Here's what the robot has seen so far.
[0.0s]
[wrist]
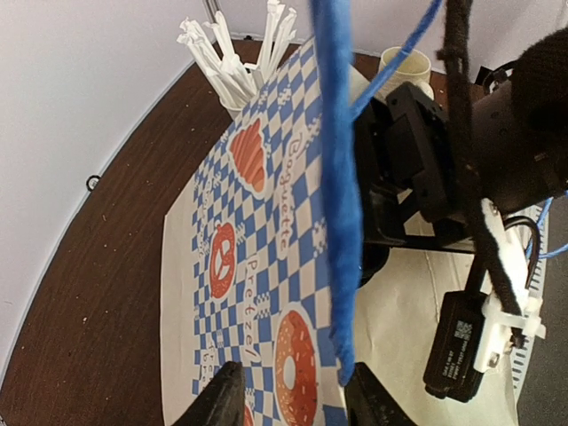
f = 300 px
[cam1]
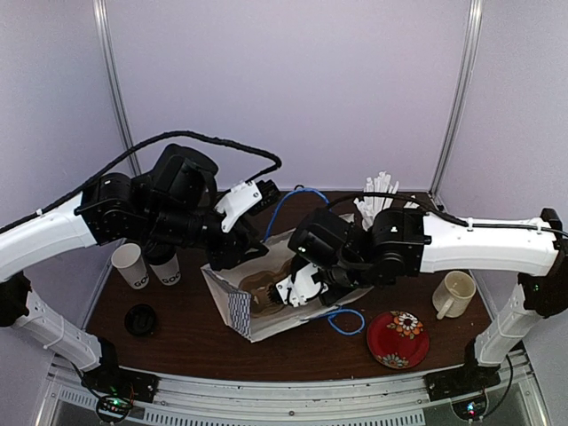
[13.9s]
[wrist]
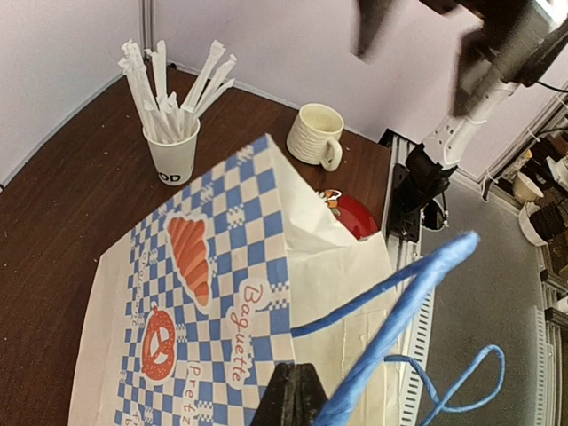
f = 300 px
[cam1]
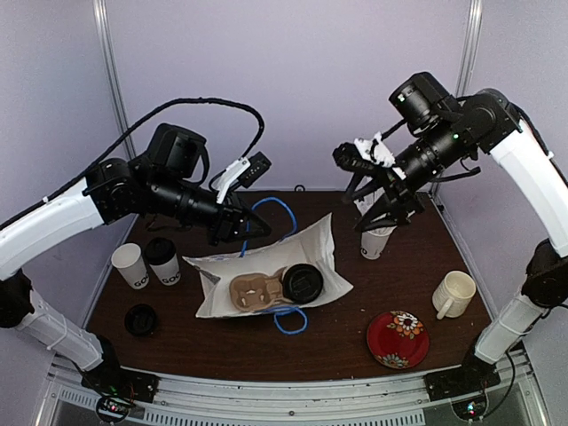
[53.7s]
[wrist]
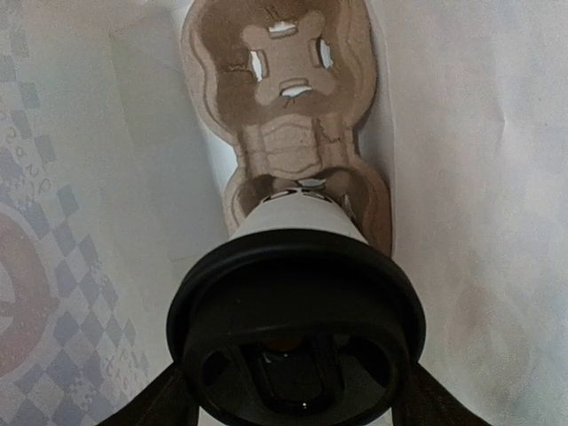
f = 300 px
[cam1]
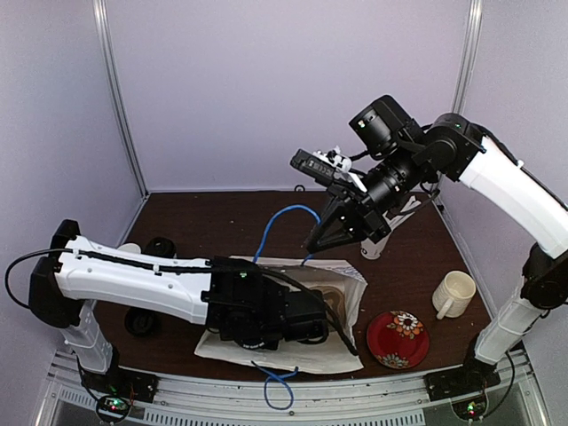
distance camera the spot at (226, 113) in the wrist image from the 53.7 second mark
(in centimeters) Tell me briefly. Depth: 16.7 cm.
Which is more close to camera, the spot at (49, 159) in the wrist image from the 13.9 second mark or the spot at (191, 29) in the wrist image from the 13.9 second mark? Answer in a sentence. I'd say the spot at (49, 159) in the wrist image from the 13.9 second mark.
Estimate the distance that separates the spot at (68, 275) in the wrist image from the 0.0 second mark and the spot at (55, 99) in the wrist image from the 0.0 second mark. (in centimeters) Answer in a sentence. I'd say 34.1 cm.
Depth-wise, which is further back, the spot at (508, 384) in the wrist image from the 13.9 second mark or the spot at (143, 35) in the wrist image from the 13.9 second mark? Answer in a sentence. The spot at (143, 35) in the wrist image from the 13.9 second mark is the more distant one.
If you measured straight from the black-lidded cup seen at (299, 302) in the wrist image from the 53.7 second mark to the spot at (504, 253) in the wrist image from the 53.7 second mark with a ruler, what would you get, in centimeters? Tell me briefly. Straight line: 16.2 cm.
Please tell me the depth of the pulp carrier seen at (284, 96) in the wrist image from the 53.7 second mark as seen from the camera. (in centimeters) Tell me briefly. Depth: 16.7 cm.
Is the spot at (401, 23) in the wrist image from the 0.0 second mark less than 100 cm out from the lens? yes
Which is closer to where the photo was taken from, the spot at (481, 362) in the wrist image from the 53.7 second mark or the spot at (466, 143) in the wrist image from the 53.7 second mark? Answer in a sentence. That's the spot at (466, 143) in the wrist image from the 53.7 second mark.
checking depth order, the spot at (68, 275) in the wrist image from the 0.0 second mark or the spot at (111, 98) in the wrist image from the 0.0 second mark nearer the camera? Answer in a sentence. It looks like the spot at (68, 275) in the wrist image from the 0.0 second mark is nearer.
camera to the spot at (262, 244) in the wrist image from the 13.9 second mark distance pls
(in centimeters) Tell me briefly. Depth: 14.9 cm.
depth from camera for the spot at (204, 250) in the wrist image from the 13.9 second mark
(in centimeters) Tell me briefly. Approximately 17.8 cm.
